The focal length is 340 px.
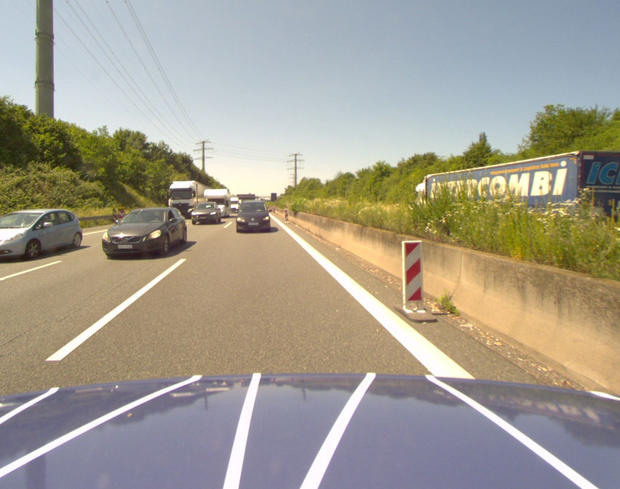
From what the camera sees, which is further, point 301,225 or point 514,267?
point 301,225

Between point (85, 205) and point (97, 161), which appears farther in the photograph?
point (97, 161)

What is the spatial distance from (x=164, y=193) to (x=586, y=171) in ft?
179

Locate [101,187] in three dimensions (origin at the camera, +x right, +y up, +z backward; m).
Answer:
(-22.72, 6.09, -33.05)

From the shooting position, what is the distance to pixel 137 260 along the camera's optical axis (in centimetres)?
945

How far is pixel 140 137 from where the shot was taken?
6023cm

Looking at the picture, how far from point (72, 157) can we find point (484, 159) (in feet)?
159

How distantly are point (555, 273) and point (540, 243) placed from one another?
0.39m

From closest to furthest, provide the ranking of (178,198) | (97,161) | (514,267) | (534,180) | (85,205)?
(514,267), (534,180), (85,205), (178,198), (97,161)

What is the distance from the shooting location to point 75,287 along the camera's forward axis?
640 centimetres

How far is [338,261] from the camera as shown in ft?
30.7

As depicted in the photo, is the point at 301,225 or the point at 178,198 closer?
the point at 301,225

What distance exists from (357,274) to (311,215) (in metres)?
10.4

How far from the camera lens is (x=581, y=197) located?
56.1ft

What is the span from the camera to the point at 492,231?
5.47 m

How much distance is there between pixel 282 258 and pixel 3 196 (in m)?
22.4

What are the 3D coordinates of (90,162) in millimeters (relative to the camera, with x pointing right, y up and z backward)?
(-26018, 9506, -35320)

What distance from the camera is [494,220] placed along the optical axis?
6.03 m

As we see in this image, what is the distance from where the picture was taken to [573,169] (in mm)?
17431

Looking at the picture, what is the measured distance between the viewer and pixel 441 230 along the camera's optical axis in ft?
22.0

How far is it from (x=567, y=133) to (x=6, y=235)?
43860mm

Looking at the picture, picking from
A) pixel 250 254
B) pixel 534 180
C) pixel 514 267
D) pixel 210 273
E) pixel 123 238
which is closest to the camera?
pixel 514 267

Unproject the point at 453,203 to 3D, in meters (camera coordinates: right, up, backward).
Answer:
(2.62, 0.83, -6.87)
